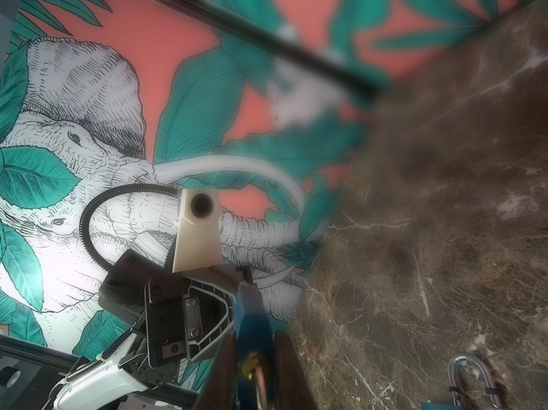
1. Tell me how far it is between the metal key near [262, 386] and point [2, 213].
904 mm or so.
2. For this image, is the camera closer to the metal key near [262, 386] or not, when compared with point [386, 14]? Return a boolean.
true
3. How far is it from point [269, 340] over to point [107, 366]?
About 341 mm, straight-line.
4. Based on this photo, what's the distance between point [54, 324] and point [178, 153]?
The distance is about 622 mm.
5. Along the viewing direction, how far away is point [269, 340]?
About 77 mm from the camera.
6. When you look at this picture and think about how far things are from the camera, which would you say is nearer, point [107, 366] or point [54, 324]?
Point [107, 366] is closer to the camera.
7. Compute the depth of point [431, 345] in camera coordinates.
Roughly 282 mm.
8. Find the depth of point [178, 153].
Approximately 627 mm.
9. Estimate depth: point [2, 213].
It's 565 mm away.
